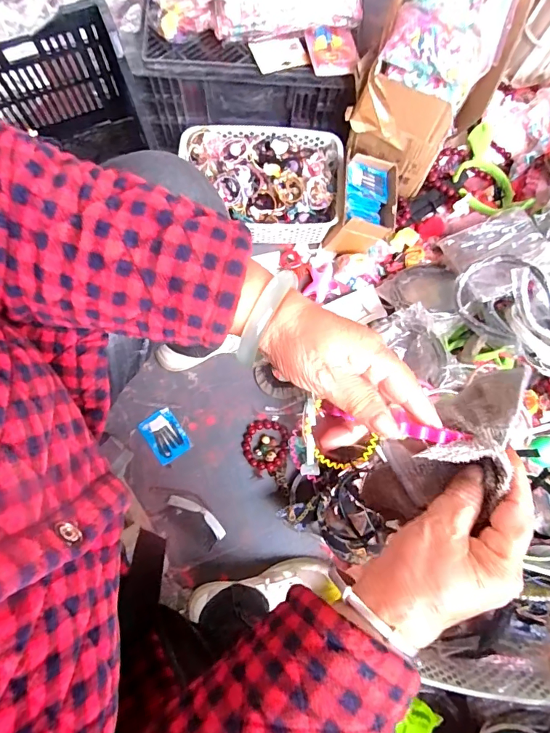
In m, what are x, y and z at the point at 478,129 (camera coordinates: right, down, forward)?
(0.401, -0.470, 0.870)

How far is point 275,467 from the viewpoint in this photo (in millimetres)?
760

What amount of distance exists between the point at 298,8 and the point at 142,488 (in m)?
0.829

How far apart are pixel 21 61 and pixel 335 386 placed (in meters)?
0.830

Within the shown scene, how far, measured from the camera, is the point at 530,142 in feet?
2.865

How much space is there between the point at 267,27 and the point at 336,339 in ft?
2.213

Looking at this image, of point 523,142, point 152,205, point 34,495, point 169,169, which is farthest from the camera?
point 523,142

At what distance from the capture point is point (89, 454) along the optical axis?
0.275 m

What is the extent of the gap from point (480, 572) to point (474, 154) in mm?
891

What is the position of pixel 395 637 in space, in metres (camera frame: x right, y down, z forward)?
(0.066, 0.150, 0.243)

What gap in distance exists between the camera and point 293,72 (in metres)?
0.718

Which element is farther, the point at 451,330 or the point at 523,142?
the point at 523,142

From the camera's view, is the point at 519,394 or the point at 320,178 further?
the point at 320,178

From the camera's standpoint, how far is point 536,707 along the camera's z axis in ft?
2.187

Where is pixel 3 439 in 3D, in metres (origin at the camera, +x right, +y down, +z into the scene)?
(-0.131, 0.035, 0.204)

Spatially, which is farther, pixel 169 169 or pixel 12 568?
pixel 169 169

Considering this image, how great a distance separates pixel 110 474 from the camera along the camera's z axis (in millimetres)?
287

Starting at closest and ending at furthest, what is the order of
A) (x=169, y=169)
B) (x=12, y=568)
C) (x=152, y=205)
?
(x=12, y=568) → (x=152, y=205) → (x=169, y=169)

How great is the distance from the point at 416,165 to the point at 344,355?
0.634 m

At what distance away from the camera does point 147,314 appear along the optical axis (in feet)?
0.931

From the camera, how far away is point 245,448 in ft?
2.536

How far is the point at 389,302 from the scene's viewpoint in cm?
80.9

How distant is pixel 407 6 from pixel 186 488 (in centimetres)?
82.8
